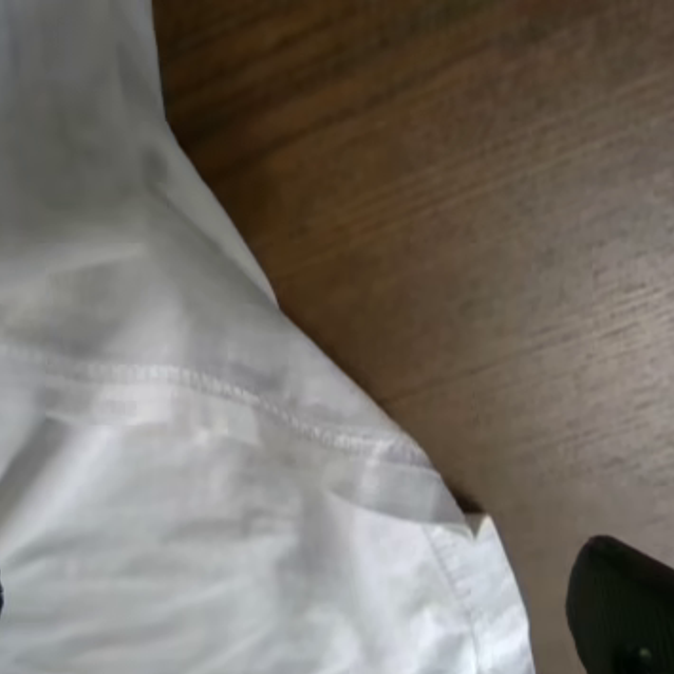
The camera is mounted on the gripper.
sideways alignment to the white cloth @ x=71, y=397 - 5.9 cm to the left
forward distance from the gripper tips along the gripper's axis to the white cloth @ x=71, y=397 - 7.6 cm
